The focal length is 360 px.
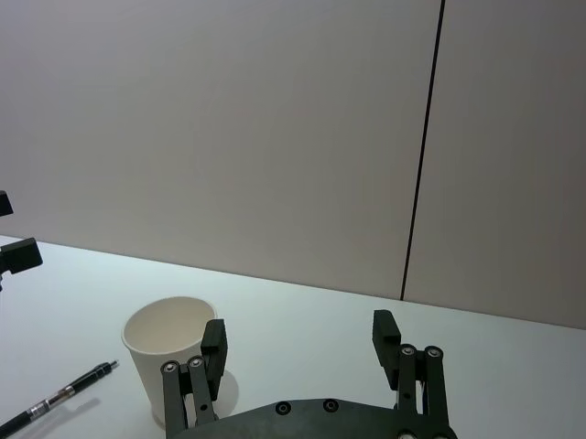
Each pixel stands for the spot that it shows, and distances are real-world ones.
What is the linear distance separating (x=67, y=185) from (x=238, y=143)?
0.365 m

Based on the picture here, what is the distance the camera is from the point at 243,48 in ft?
1.570

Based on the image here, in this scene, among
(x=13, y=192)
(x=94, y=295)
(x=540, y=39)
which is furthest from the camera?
(x=13, y=192)

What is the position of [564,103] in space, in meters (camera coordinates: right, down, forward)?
(0.309, -0.131, 0.404)

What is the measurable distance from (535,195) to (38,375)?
0.666 m

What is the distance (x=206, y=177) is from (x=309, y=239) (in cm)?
19.4

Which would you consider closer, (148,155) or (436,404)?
(436,404)

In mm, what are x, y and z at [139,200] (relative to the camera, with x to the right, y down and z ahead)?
(-270, -34, 640)

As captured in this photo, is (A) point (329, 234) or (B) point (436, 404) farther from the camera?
(A) point (329, 234)

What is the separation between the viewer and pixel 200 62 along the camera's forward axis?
503 millimetres

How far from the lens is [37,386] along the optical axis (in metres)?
0.435

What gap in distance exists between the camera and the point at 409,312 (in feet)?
1.794

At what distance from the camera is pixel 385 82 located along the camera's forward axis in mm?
450

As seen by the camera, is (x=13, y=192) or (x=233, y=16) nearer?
(x=233, y=16)

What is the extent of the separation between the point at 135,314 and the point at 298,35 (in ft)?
1.245

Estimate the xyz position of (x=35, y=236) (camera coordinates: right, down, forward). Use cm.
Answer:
(-54.3, 3.5, 75.7)

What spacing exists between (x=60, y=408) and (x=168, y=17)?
507 mm

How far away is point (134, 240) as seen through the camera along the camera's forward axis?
68.4 centimetres

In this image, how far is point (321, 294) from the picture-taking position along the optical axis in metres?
0.591

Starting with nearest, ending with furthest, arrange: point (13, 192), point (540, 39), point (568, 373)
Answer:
point (540, 39) < point (568, 373) < point (13, 192)

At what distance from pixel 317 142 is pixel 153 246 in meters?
0.378

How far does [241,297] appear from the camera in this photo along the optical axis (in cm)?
58.3

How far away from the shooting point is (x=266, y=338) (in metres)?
0.501
